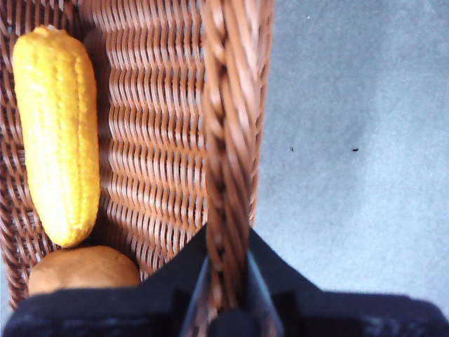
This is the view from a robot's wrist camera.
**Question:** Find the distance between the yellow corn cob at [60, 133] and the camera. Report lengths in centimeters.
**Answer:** It's roughly 18.6cm from the lens.

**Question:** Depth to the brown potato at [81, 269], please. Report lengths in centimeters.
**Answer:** Roughly 19.3cm.

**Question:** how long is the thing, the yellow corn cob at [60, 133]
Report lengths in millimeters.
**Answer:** 134mm, roughly.

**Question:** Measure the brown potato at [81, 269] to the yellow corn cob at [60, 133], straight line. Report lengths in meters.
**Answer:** Straight line: 0.083m.

